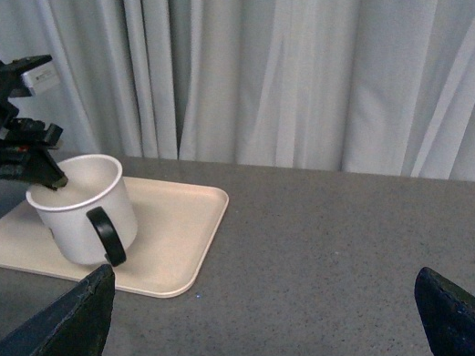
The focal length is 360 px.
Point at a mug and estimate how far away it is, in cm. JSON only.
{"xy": [90, 218], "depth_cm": 36.5}
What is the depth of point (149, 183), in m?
0.610
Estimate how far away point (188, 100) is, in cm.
62.9
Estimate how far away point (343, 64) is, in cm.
56.2
